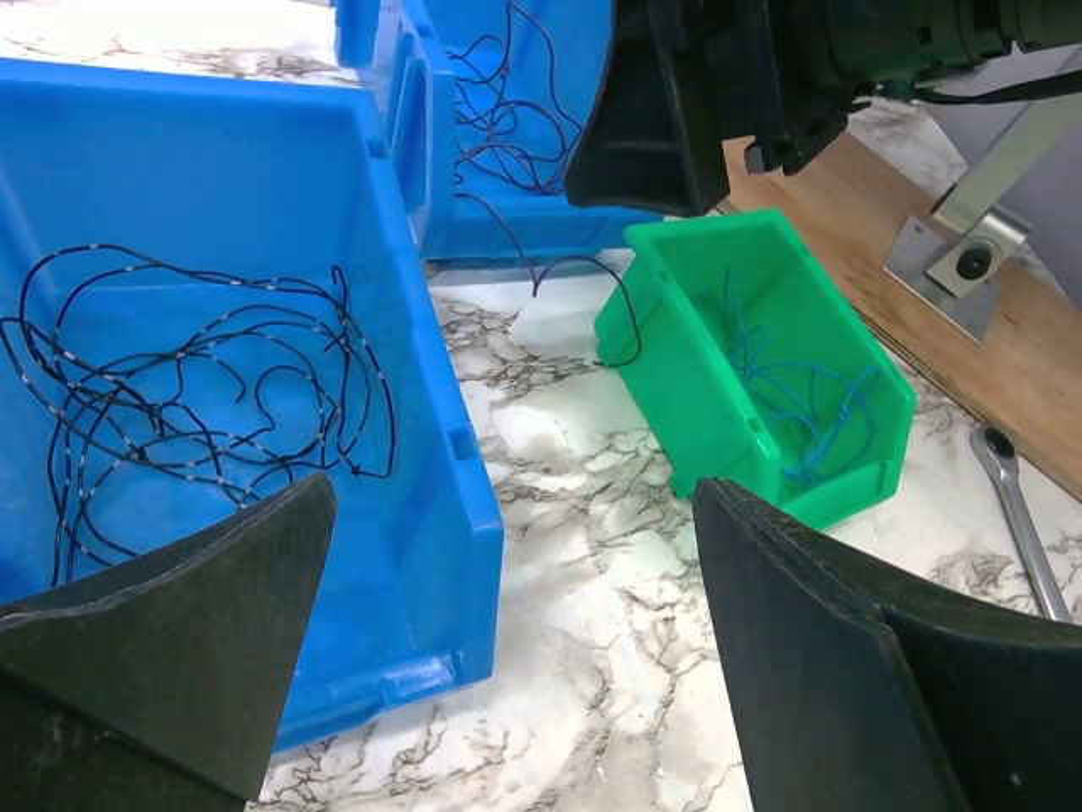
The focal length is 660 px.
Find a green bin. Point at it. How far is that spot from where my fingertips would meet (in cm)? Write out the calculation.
Where the fingertips would meet: pixel (517, 497), depth ≈ 14.9 cm
Green bin: pixel (761, 381), depth ≈ 43.1 cm
Forward = object depth − fingertip depth = 43.1 − 14.9 = 28.2 cm
Right of the fingertips ≈ 14.7 cm
Down from the fingertips ≈ -4.0 cm
Straight-line distance = √(forward² + right² + down²) = √(28.2² + 14.7² + (-4.0)²) = 32.1 cm
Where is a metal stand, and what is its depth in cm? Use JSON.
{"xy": [949, 271], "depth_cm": 52.5}
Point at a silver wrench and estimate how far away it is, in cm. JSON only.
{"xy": [993, 447], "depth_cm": 47.2}
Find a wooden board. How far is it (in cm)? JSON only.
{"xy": [851, 202], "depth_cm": 56.8}
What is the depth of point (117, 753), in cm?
7.4
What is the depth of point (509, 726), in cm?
28.1
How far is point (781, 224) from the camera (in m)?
0.40
